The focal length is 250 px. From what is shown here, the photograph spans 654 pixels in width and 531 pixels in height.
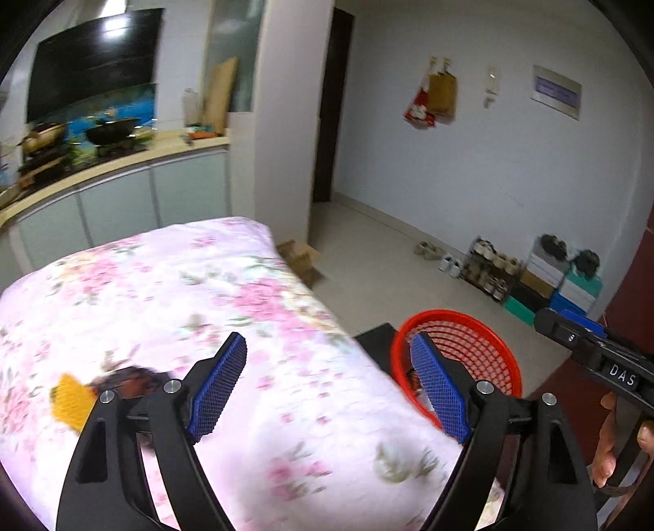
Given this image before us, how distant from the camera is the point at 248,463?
0.153m

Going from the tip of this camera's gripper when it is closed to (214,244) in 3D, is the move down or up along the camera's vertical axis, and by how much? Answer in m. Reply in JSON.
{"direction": "up", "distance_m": 0.082}

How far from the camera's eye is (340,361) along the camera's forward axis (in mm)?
250

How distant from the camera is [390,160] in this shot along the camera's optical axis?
1968 mm

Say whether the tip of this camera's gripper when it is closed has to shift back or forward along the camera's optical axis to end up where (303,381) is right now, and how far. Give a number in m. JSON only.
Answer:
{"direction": "forward", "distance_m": 0.095}

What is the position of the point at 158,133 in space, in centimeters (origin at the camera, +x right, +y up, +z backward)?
(-103.0, 84.4, -111.3)

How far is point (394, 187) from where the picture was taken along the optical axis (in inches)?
81.14

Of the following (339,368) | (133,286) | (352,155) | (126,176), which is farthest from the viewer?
(352,155)

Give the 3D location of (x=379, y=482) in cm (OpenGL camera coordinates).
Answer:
(4.3, -17.3, -14.9)

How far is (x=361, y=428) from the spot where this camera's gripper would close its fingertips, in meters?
0.124

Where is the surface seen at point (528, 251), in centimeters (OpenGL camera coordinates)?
(144.7, 13.9, -137.6)

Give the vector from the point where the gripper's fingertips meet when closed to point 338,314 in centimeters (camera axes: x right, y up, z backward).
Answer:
(5.8, -18.3, -112.4)

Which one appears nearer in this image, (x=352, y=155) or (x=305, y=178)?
(x=305, y=178)

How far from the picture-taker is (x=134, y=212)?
0.847m

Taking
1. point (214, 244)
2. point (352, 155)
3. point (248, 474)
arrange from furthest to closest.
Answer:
point (352, 155) → point (214, 244) → point (248, 474)

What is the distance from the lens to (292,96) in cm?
83.8

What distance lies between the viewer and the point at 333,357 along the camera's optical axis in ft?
0.829

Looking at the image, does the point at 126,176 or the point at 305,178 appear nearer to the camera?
the point at 126,176

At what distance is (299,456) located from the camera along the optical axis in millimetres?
164

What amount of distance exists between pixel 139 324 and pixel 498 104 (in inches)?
80.74

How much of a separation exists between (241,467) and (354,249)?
169.3 cm

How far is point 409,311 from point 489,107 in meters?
1.517

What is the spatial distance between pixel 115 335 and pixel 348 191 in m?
2.430

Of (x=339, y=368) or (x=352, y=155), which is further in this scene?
(x=352, y=155)

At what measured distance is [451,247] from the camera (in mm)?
1870

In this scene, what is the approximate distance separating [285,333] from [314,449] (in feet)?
0.435

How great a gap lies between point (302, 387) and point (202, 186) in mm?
1126
